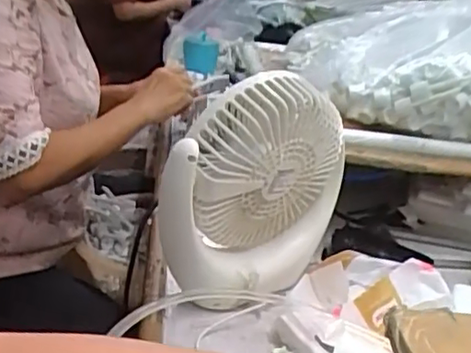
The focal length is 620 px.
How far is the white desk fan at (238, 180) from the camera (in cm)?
56.8
